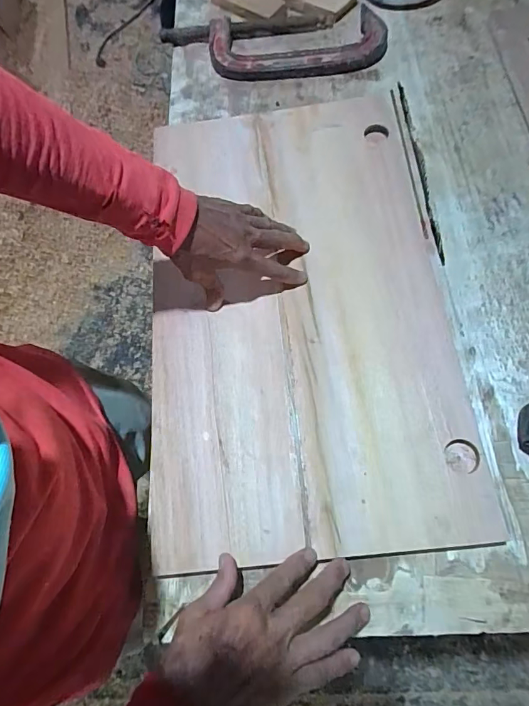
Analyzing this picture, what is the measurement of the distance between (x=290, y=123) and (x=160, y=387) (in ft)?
1.414

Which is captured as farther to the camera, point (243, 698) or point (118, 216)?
point (118, 216)

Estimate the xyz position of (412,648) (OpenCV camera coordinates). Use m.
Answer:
(0.376, 0.752, 1.089)

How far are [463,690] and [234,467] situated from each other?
3.457 ft

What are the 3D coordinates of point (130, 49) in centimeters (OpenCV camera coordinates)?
(-69.2, -156.9, 221.1)

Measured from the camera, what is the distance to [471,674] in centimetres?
105.3

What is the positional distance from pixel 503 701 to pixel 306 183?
1266 millimetres

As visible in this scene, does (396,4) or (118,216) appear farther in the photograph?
(396,4)

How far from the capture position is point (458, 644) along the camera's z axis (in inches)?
42.19

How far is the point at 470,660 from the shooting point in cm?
106.1

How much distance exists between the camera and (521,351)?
0.485 meters

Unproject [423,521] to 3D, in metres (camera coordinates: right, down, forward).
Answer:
(0.155, 0.165, 0.418)

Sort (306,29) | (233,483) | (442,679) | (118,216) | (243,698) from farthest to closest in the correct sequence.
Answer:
(442,679) > (306,29) > (233,483) > (118,216) > (243,698)

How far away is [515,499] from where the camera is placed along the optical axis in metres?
0.434

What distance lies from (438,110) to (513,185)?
0.169 m

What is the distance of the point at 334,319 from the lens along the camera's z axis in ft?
1.664

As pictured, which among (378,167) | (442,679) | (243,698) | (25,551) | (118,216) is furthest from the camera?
(442,679)

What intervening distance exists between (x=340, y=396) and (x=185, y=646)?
27.1 cm

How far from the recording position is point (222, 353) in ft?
1.650

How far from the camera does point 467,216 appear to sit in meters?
0.559

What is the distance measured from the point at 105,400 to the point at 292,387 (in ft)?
0.867

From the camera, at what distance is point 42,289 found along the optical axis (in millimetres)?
1631

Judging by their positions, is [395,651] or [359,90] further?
[395,651]
